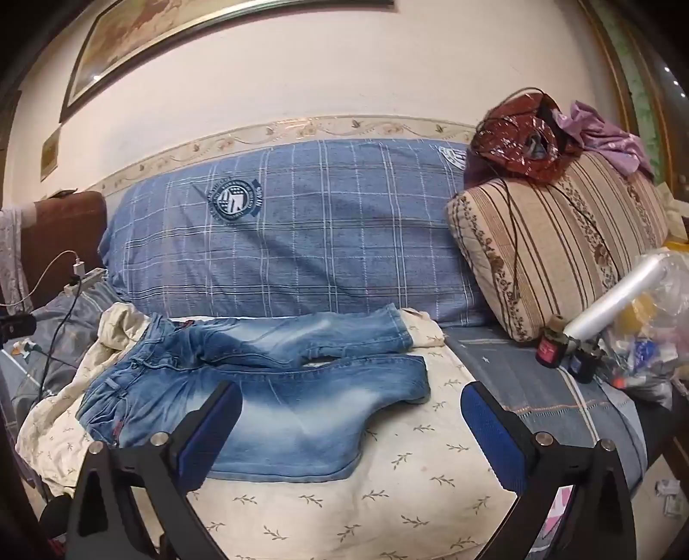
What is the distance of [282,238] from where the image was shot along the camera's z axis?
22.58 inches

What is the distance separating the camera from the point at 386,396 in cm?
26.5

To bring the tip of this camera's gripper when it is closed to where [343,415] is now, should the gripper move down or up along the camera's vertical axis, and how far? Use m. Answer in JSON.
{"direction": "down", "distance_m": 0.080}

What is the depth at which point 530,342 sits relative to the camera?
421 millimetres

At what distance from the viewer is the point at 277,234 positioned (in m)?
0.574

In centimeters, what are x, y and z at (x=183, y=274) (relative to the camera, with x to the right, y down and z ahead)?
(-42.5, -7.4, 57.7)

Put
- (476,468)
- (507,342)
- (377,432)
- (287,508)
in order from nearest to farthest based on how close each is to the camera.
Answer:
1. (287,508)
2. (476,468)
3. (377,432)
4. (507,342)

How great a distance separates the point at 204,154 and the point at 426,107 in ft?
2.718

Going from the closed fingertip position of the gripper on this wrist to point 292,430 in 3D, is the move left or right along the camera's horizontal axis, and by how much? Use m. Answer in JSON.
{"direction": "left", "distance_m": 0.069}

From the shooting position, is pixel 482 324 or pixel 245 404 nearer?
pixel 245 404

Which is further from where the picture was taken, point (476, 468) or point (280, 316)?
point (280, 316)

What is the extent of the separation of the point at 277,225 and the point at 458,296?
17.53 inches

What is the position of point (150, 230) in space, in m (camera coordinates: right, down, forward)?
(-0.569, -0.208, 0.574)

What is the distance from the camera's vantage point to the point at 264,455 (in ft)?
0.823

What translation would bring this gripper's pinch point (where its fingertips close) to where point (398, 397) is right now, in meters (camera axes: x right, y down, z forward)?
(0.052, 0.066, 0.142)

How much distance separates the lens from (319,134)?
0.757 m

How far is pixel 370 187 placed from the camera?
57.6 cm

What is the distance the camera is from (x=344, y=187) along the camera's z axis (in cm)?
57.6

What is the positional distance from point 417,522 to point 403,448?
0.092 m

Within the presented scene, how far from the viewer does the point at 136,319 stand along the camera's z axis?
51.8 centimetres

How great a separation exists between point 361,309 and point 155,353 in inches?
17.76

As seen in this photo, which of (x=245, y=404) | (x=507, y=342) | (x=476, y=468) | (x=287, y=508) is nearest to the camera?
(x=287, y=508)

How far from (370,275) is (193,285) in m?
0.438

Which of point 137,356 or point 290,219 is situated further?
point 290,219

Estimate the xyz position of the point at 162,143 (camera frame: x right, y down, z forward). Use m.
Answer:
(-0.756, -0.646, 0.715)

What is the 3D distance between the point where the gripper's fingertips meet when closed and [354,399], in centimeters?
15.4

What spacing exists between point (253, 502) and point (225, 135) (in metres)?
1.032
